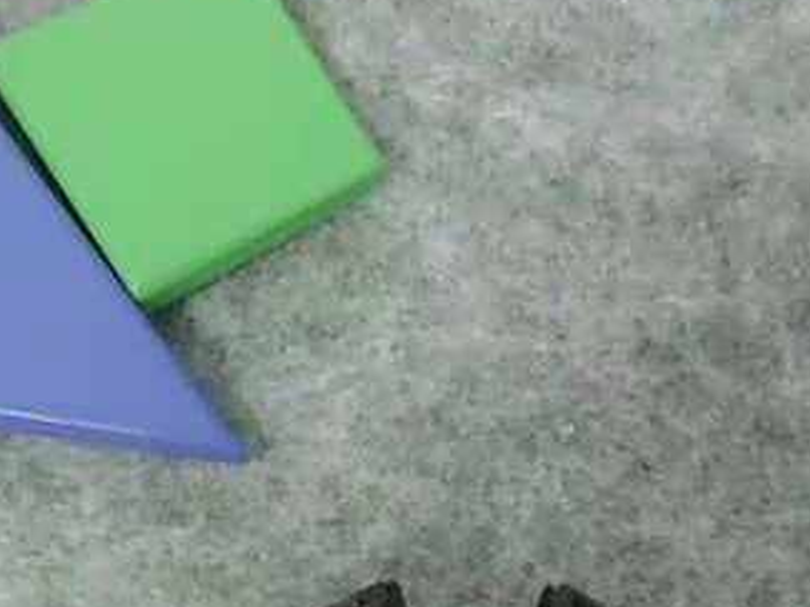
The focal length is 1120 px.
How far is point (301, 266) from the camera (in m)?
0.15
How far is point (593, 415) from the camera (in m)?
0.15
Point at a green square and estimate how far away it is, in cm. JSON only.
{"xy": [183, 116], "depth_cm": 13.7}
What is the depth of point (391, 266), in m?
0.15
